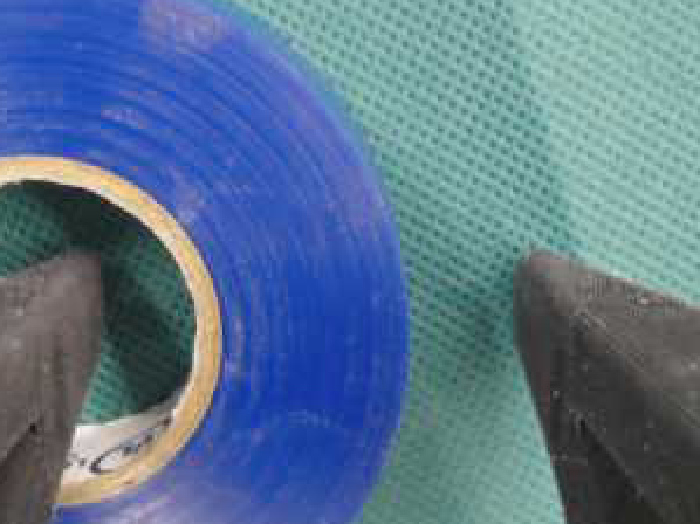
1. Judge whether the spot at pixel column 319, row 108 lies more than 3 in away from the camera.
yes
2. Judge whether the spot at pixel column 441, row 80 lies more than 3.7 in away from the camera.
yes
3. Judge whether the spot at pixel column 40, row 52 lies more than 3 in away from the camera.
yes
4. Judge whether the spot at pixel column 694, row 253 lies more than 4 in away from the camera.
yes
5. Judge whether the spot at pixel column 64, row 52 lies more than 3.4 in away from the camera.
yes
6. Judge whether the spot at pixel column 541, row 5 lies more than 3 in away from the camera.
yes
